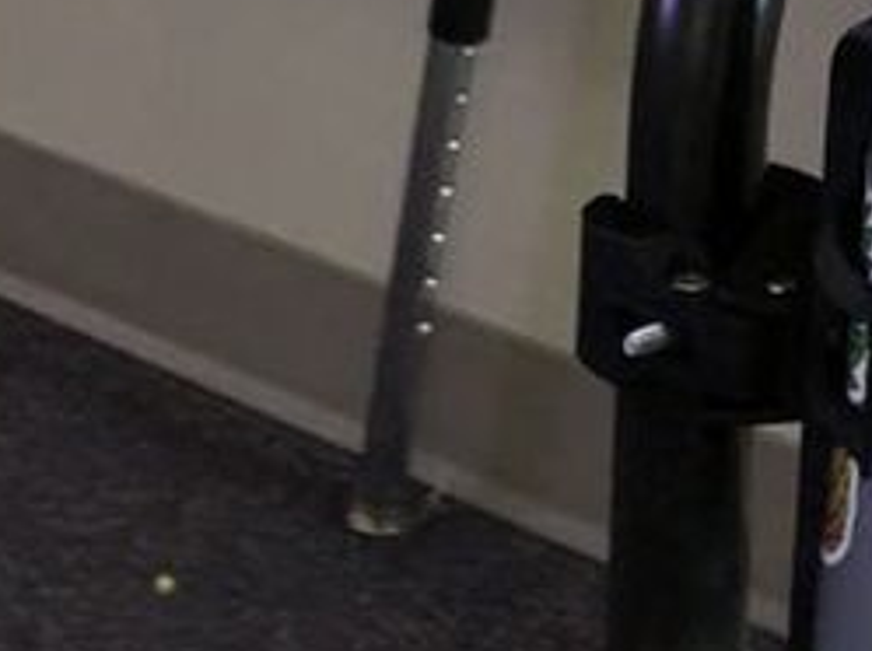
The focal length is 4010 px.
[request] Jaw opening for the black clamp near (x=702, y=306)? Tell me briefly.
[reply] Somewhere near 4.5 cm.
[request] Range to the black clamp near (x=702, y=306)? Tell me briefly.
[reply] The camera is 72.3 cm from the black clamp near (x=702, y=306).
